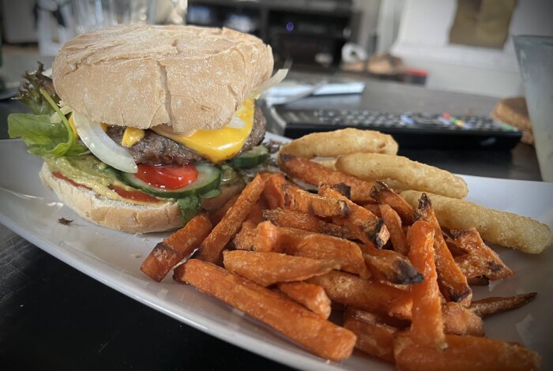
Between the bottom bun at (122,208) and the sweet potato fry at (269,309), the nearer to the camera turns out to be the sweet potato fry.
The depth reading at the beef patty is 29.5 cm.
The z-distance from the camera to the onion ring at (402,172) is 29.5 cm.
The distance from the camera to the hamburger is 27.7 cm.
